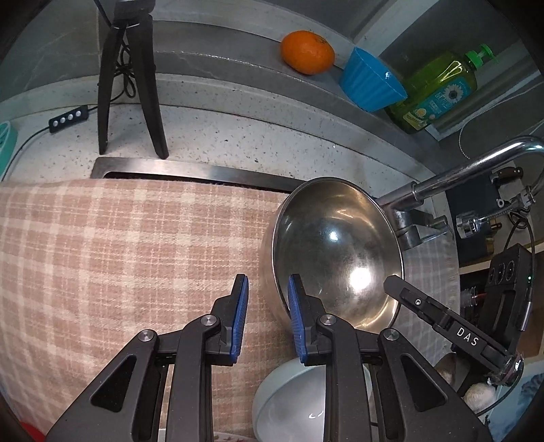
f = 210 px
how far away is the speckled stone counter near (x=238, y=136) from the pink-and-cream checked cloth near (x=112, y=258)
[millimeters] Digits only. Answer: 216
From where this photo was taken, how far away is the round stainless-steel bowl near (x=335, y=252)? [millimeters] Digits only. Answer: 192
how far away is the orange mandarin near (x=307, y=51) from the camera in this shot
[millimeters] Digits only. Answer: 189
Is the black tripod near (x=145, y=78) in front of the pale blue-grey ceramic bowl near (x=292, y=405), as seen from the camera? Answer: yes
the depth at the blue fluted plastic cup near (x=371, y=82)? [millimeters] Digits only. Answer: 215
